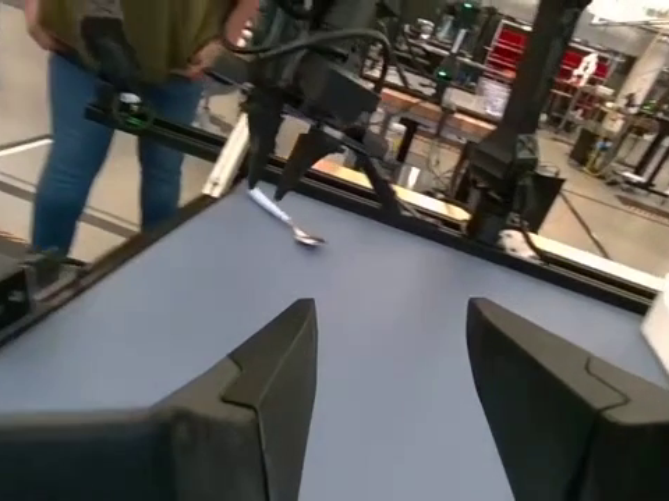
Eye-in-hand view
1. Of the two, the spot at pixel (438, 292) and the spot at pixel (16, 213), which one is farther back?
Farther: the spot at pixel (16, 213)
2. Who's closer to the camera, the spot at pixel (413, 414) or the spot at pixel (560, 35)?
The spot at pixel (413, 414) is nearer the lens.
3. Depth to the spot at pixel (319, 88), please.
34.6 cm.
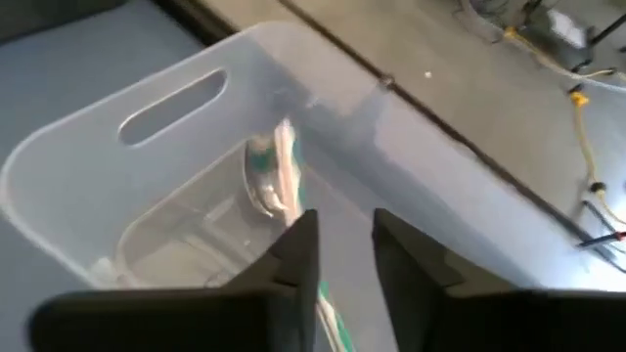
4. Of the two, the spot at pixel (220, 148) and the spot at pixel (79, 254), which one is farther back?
Farther: the spot at pixel (220, 148)
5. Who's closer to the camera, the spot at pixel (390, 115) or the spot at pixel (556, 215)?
The spot at pixel (390, 115) is nearer the lens.
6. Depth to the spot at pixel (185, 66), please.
23.2 cm.
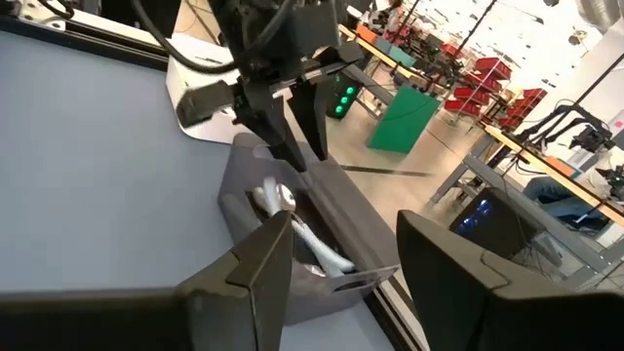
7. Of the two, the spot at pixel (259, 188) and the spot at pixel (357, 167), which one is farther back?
Farther: the spot at pixel (357, 167)
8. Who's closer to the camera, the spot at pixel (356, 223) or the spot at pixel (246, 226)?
The spot at pixel (246, 226) is nearer the lens.
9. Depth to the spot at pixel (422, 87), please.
331.0 cm.
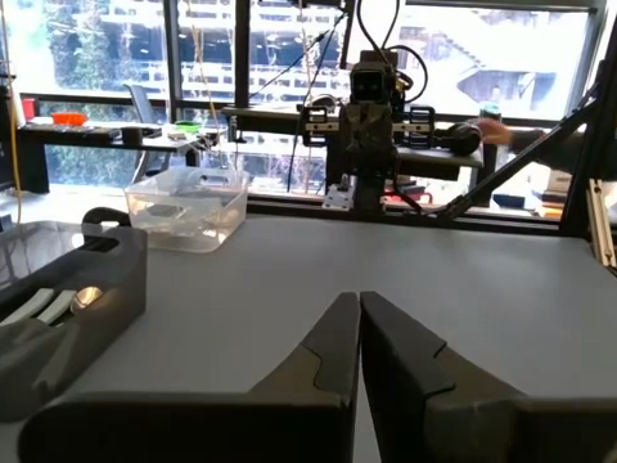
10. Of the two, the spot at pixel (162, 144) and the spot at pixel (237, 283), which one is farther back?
Farther: the spot at pixel (162, 144)
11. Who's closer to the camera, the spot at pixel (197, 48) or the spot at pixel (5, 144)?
The spot at pixel (5, 144) is nearer the lens.
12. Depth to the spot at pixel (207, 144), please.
233.4 cm.
